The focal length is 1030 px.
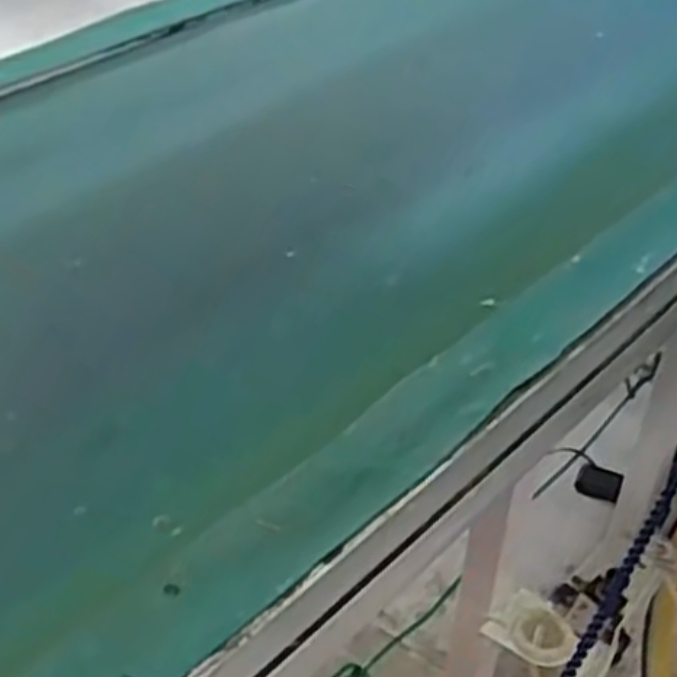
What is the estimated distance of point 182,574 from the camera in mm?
387

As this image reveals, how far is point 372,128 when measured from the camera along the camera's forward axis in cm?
64.8

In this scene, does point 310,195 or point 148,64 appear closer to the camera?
point 310,195

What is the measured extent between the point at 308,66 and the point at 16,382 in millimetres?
358

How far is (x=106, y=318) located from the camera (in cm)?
52.4

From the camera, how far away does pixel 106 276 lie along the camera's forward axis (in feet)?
1.835

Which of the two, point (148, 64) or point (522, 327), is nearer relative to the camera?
point (522, 327)

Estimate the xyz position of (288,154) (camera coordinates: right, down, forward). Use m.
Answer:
(-0.030, -0.110, 0.638)

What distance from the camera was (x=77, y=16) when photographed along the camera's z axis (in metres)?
2.547

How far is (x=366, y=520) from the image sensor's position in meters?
0.408

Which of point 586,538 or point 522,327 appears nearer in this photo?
point 522,327

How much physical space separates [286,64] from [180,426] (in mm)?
370

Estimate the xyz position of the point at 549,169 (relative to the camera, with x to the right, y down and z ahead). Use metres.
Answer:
(0.136, -0.109, 0.667)

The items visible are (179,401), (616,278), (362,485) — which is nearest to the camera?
(362,485)

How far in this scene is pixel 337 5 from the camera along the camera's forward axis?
823mm

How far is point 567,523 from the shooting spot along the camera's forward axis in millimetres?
1441

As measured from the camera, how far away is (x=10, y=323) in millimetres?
518

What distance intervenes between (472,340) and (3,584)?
9.21 inches

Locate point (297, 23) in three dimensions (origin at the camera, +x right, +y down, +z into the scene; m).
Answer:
(-0.030, -0.233, 0.794)

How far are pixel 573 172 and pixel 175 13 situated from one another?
343mm

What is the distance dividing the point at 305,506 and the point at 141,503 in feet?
0.225

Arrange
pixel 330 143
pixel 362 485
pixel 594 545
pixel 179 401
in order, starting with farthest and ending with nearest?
1. pixel 594 545
2. pixel 330 143
3. pixel 179 401
4. pixel 362 485

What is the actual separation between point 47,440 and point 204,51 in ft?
1.347
